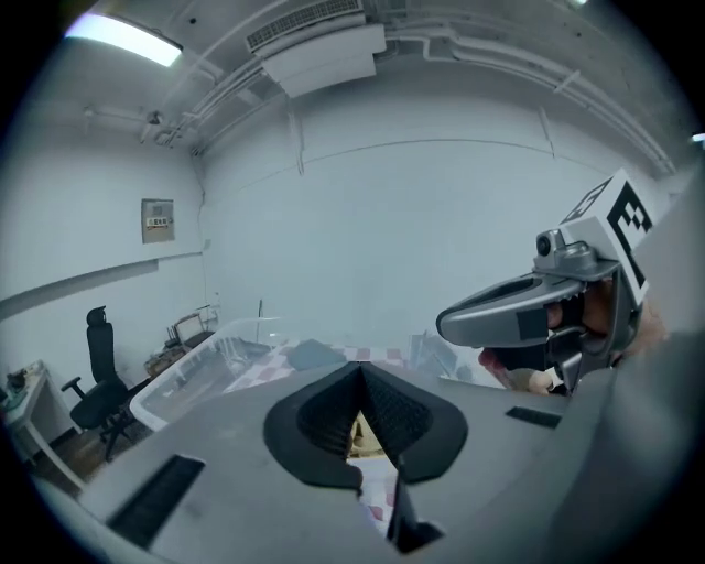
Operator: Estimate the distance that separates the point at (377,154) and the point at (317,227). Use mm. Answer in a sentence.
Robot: Measured point to point, the point at (377,154) and the point at (317,227) are 841 millimetres apart.
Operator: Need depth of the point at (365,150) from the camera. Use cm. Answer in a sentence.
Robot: The point at (365,150) lies at roughly 124.0 centimetres from the camera.
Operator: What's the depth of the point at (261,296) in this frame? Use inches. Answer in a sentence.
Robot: The distance between the lens and the point at (261,296) is 71.4 inches.
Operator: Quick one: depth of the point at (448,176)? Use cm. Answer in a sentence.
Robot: The point at (448,176) appears at a camera distance of 113.5 centimetres.
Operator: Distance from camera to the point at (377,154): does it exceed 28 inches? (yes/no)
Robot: Yes
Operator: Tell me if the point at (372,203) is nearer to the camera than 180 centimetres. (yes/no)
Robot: Yes
